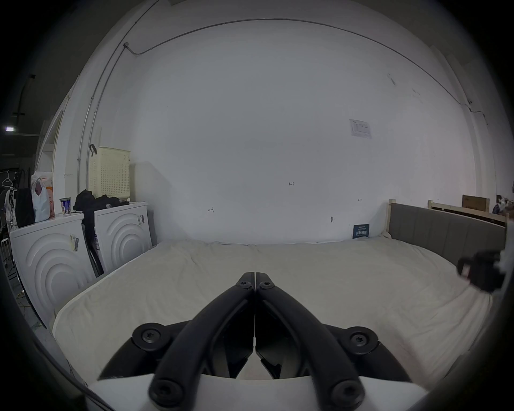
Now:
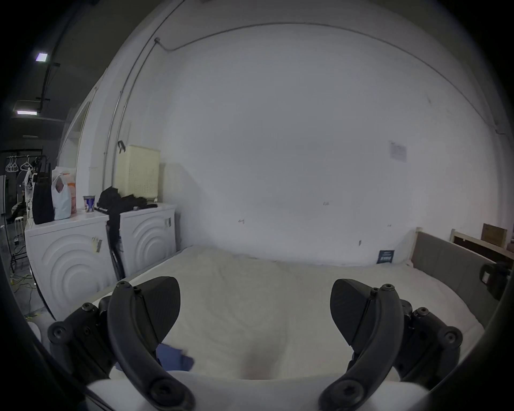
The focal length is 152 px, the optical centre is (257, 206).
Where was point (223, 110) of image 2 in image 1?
[187, 106]
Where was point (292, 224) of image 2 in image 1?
[260, 207]
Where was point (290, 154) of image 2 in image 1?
[252, 140]
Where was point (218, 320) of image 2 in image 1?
[188, 300]
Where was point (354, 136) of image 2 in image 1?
[314, 118]
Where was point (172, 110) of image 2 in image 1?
[140, 111]
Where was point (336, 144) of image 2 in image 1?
[296, 126]
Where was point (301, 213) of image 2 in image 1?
[267, 195]
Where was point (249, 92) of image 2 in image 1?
[211, 86]
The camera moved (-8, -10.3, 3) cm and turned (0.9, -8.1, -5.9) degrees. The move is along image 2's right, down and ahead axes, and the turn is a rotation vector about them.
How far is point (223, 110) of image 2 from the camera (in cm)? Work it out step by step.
In image 1: (187, 106)
Lens distortion: too large to triangulate
Depth ≈ 117.9 cm
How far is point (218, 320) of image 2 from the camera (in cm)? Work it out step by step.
In image 1: (188, 300)
Lens distortion: too large to triangulate
Depth ≈ 47.7 cm
